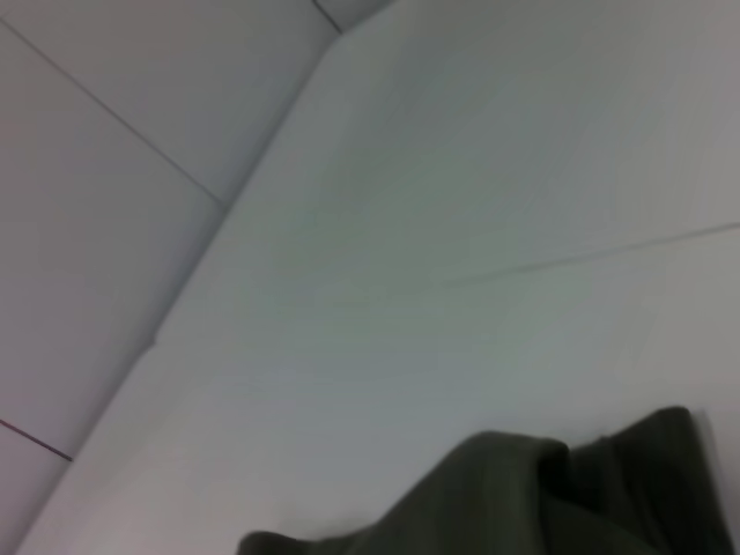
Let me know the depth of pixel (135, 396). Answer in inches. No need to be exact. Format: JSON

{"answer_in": 31}

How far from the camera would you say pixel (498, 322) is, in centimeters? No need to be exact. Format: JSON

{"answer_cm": 44}

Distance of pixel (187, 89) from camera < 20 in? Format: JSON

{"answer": false}

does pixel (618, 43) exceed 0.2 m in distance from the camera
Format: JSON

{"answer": true}

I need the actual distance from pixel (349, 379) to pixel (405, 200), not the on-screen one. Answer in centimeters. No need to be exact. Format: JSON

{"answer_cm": 19}

